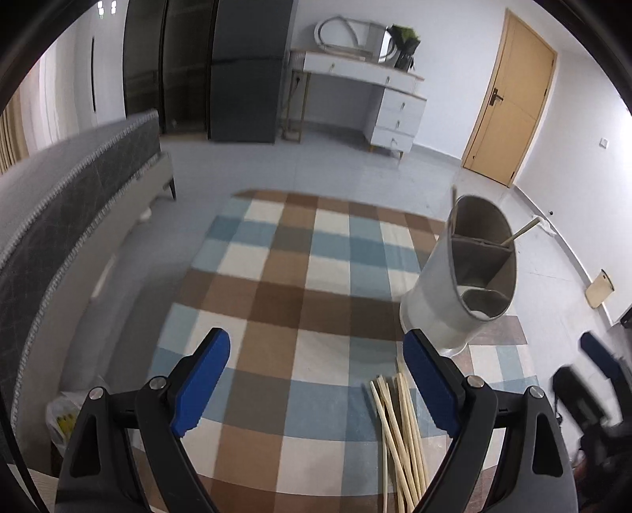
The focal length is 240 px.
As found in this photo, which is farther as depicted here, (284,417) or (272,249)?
(272,249)

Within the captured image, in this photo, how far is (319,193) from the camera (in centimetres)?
115.9

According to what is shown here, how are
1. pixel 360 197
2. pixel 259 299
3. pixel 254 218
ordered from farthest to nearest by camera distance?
pixel 360 197, pixel 254 218, pixel 259 299

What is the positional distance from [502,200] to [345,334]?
242.6 cm

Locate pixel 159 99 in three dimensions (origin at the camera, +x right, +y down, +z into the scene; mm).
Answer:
(-1146, -1251, 1182)

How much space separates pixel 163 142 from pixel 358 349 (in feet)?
6.679

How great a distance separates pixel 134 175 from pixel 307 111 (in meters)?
1.662

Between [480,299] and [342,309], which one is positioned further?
[342,309]

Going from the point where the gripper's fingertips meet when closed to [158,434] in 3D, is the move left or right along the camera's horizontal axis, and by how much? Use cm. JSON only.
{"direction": "left", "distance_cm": 4.3}

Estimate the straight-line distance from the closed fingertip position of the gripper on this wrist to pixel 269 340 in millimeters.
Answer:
151

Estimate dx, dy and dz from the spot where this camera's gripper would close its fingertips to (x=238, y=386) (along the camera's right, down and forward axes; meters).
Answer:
(-0.079, 0.087, 0.093)

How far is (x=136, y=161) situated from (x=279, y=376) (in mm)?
866

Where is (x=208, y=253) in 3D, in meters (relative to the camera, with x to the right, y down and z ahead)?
(-0.158, -0.024, 0.339)

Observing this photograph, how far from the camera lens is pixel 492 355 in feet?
0.930

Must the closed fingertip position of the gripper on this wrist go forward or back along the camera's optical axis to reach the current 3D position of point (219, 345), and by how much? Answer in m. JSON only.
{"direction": "back", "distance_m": 0.030}

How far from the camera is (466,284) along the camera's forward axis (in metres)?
0.254

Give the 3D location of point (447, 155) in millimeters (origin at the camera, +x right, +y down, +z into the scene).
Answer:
(1361, -1169, 2045)

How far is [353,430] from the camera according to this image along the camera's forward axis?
0.208m

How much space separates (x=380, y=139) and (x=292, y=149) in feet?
2.158

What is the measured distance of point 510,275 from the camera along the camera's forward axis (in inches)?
8.54

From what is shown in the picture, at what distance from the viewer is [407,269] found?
0.378 m

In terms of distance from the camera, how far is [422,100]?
4.257 ft

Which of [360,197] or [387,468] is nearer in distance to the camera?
[387,468]

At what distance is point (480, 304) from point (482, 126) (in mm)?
2623

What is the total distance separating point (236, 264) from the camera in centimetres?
33.2

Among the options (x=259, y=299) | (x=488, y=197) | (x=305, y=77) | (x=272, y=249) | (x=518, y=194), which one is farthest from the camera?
(x=518, y=194)

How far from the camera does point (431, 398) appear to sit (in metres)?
0.077
